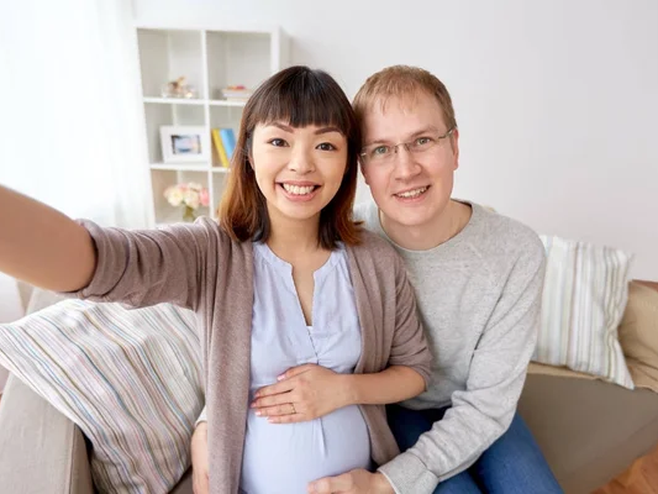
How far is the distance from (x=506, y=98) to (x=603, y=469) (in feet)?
7.53

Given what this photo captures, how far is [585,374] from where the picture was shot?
1.57 meters

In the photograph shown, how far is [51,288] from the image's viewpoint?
1.85 feet

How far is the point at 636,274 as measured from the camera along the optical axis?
3.28 meters

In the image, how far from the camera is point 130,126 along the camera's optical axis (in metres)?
2.61

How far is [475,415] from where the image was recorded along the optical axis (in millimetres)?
1003

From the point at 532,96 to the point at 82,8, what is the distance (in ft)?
8.69

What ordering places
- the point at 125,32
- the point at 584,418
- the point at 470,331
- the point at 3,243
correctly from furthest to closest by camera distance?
the point at 125,32
the point at 584,418
the point at 470,331
the point at 3,243

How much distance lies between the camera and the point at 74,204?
2.22m

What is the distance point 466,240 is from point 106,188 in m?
2.10

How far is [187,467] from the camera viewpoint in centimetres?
109

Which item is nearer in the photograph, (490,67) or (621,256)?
(621,256)

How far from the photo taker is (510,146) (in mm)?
3011

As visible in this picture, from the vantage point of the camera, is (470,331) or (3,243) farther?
(470,331)

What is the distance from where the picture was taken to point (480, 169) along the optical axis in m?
3.06

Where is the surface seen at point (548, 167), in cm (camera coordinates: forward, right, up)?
(305, 151, 55)

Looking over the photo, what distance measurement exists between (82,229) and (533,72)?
118 inches

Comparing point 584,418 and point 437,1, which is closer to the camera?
point 584,418

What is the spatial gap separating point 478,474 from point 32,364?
1.03 m

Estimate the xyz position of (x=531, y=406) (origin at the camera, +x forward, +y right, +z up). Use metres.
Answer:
(1.43, 0.65, -0.51)

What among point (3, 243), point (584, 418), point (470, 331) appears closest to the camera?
point (3, 243)

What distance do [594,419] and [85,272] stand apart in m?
1.50

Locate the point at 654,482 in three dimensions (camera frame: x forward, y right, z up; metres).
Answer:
(1.66, 1.21, -0.87)
